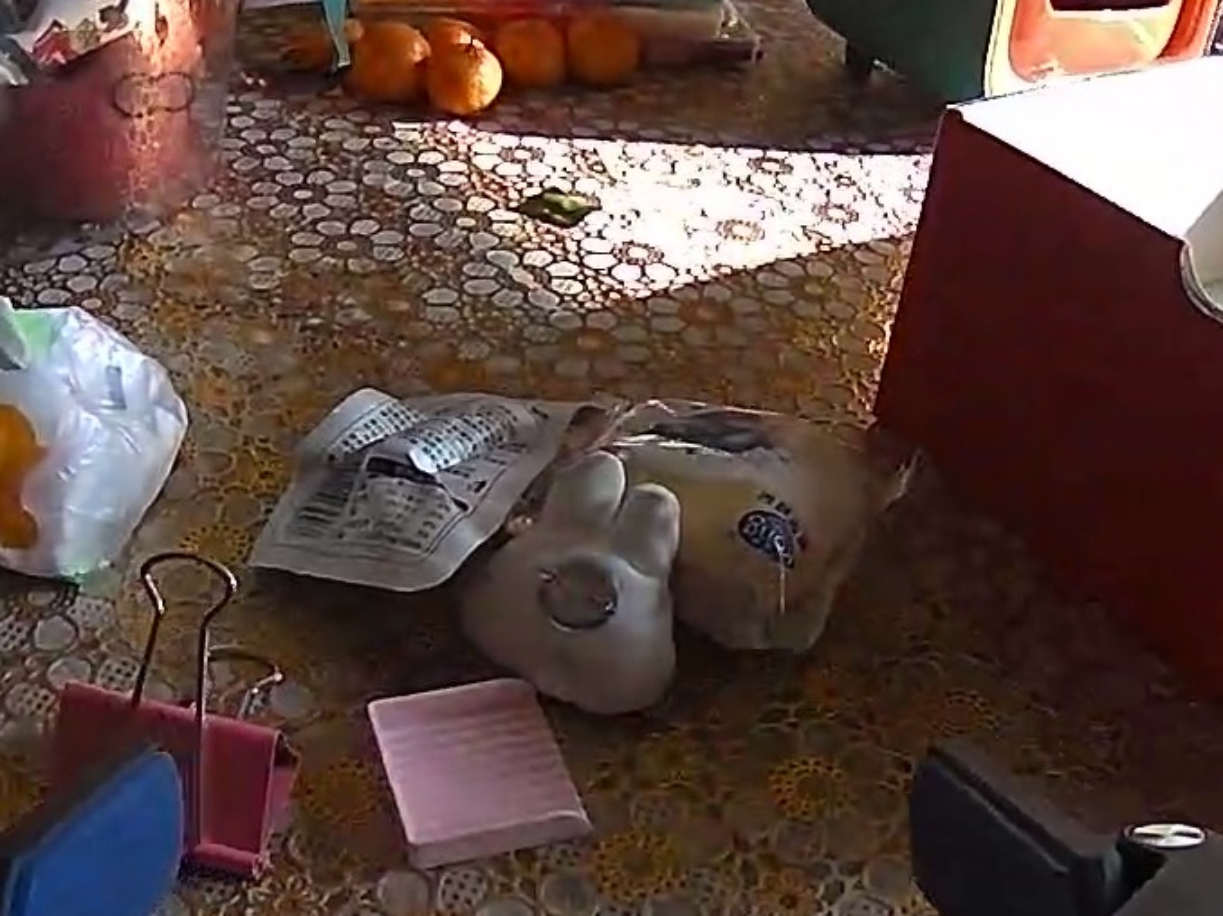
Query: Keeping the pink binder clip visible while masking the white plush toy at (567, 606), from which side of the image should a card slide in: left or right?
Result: right
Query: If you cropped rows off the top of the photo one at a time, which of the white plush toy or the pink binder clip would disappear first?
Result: the white plush toy
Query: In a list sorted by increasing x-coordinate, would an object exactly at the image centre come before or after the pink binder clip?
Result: after
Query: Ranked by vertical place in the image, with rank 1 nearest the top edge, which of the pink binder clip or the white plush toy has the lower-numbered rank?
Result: the white plush toy
